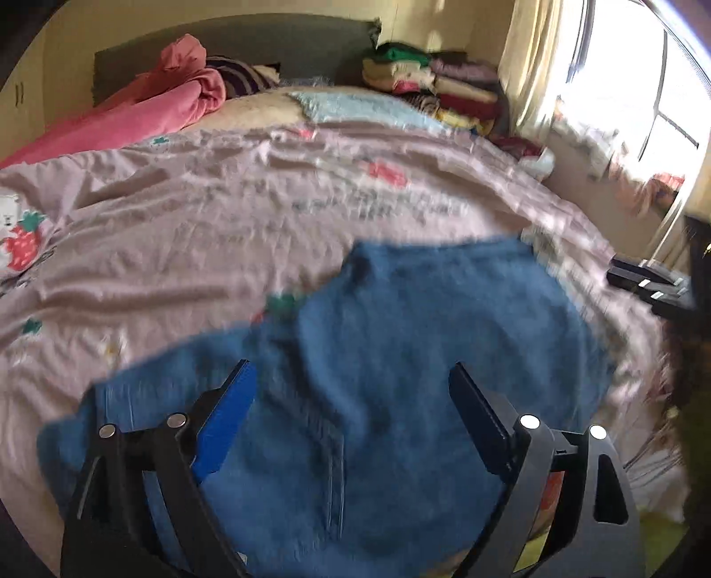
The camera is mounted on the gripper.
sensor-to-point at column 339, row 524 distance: 10.5 centimetres
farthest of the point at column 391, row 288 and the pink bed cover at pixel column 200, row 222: The pink bed cover at pixel column 200, row 222
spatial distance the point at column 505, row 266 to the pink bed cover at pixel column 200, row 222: 31.9 centimetres
